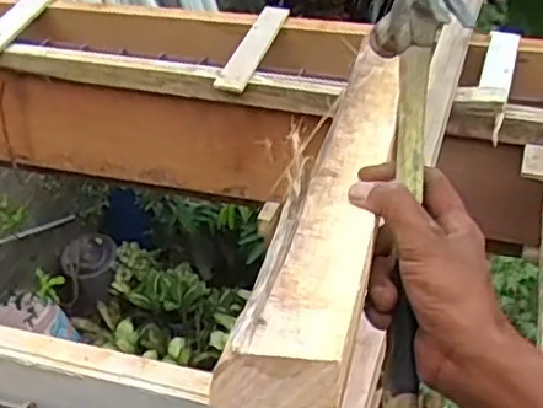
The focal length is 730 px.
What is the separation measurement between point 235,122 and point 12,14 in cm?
62.0

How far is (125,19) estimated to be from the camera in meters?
1.731

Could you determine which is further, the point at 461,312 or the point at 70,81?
the point at 70,81

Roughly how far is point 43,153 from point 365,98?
1.293 meters

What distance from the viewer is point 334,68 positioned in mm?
1794

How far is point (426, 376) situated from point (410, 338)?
25 millimetres

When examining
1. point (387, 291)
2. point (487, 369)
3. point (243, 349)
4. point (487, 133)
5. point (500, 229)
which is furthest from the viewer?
point (500, 229)

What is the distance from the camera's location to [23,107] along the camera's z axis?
174.4cm

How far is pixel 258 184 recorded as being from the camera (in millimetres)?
1760

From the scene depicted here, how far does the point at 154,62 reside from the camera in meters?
1.586

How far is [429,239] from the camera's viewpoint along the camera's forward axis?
0.433m

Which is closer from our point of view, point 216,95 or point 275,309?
point 275,309

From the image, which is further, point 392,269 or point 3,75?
point 3,75

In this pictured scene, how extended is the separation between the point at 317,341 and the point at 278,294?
47mm

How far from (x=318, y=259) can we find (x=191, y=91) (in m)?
1.240

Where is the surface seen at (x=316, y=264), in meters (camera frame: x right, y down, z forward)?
(0.024, 0.032, 0.384)

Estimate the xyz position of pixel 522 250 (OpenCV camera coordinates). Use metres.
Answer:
(0.563, 0.103, 1.637)

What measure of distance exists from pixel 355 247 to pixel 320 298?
2.54 inches

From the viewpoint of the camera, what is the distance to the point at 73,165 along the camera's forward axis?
182.3 cm

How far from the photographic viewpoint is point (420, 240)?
43.2 cm

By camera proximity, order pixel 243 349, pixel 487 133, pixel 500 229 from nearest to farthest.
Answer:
pixel 243 349 < pixel 487 133 < pixel 500 229

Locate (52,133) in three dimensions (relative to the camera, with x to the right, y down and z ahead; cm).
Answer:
(-53.3, -17.2, 178.1)

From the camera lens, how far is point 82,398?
39.71 inches
